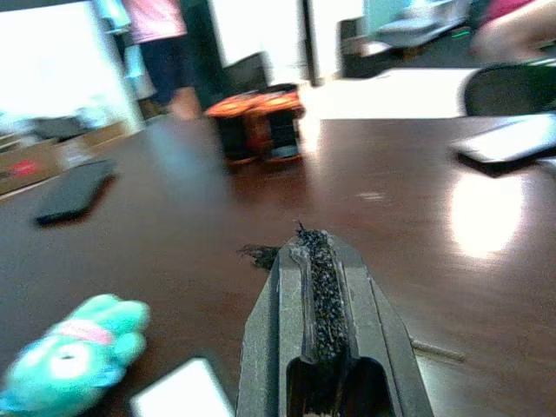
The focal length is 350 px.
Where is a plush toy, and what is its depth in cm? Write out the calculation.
Pixel: (62, 373)
Edges: (49, 329), (101, 396)
Size in pixels = √((101 - 49)² + (396 - 329)²) = 85 px
True size ≈ 5.4 cm
Depth = focal length × true size / size in pixels = 350 × 5.4 / 85 = 22.2 cm
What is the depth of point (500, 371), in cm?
18.7
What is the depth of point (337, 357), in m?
0.07
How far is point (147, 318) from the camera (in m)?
0.27
